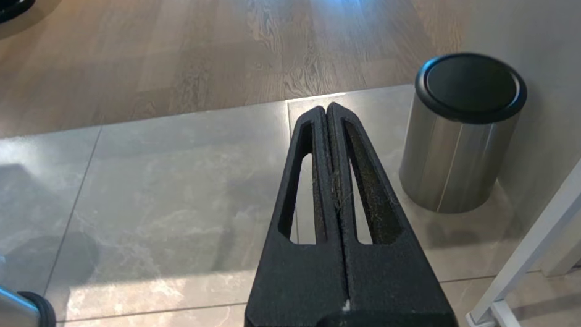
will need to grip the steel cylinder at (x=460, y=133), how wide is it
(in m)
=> Roughly 0.197 m
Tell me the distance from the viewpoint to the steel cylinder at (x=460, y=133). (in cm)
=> Roughly 72.0 cm
